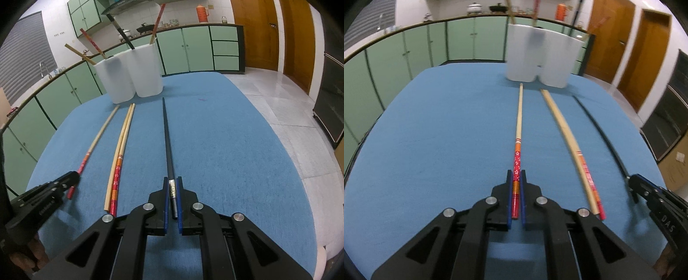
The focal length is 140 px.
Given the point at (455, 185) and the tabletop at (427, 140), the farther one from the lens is the tabletop at (427, 140).
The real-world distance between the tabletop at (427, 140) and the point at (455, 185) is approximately 0.077 metres.
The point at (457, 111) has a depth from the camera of 0.188 metres.
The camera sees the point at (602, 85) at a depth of 1.871 metres.
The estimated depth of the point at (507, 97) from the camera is 0.225 metres.
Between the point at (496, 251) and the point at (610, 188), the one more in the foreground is the point at (496, 251).
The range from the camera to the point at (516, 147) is 0.152 metres.
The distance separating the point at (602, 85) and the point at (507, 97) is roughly 2.398 metres.
